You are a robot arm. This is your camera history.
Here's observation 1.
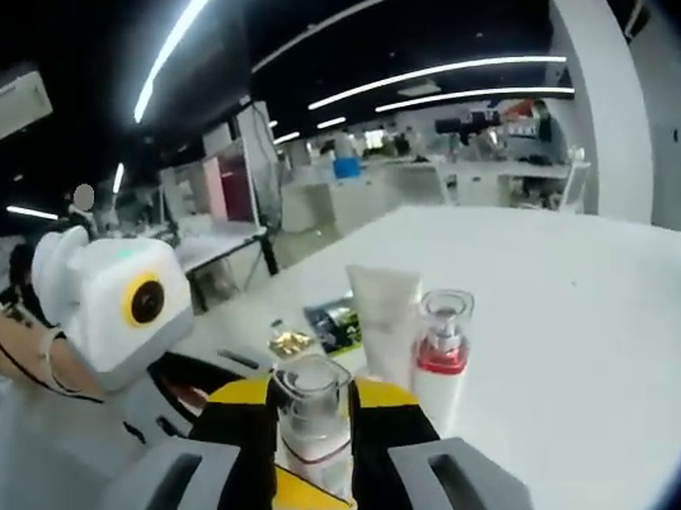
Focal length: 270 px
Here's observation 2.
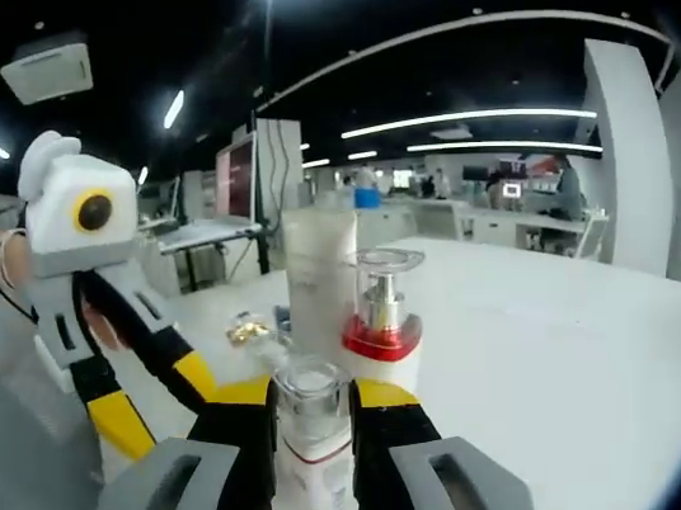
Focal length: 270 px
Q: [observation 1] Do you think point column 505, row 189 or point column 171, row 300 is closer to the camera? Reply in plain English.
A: It looks like point column 171, row 300 is nearer.
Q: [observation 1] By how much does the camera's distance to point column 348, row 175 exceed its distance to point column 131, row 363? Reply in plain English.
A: Something like 10.0 feet.
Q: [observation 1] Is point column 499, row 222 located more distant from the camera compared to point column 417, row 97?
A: no
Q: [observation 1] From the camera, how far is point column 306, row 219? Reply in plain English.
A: Point column 306, row 219 sits about 12.6 feet away.
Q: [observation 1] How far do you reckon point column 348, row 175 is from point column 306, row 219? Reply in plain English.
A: roughly 3.3 feet
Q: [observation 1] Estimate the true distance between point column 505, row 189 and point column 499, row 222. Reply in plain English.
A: It's about 5.6 feet.
